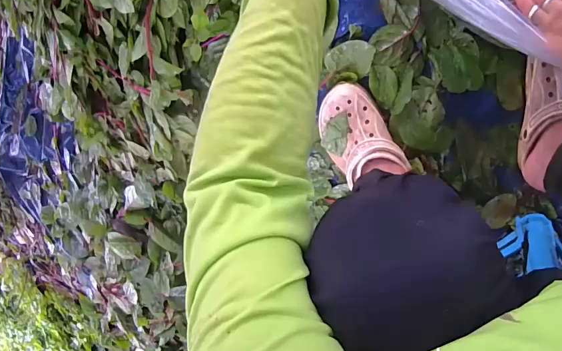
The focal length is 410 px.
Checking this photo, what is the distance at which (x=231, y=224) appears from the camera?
26.0 cm

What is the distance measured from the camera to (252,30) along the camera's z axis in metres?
0.286

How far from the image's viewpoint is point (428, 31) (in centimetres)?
57.3

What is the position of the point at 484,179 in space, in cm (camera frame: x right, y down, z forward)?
(33.6, 1.1, 62.4)

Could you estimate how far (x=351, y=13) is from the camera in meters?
0.600

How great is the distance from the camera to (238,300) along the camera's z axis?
0.228m

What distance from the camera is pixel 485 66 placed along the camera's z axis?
551mm

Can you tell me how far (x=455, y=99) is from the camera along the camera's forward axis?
58.5 centimetres

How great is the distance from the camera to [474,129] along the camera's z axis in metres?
0.597

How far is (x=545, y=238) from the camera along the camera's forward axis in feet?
1.871
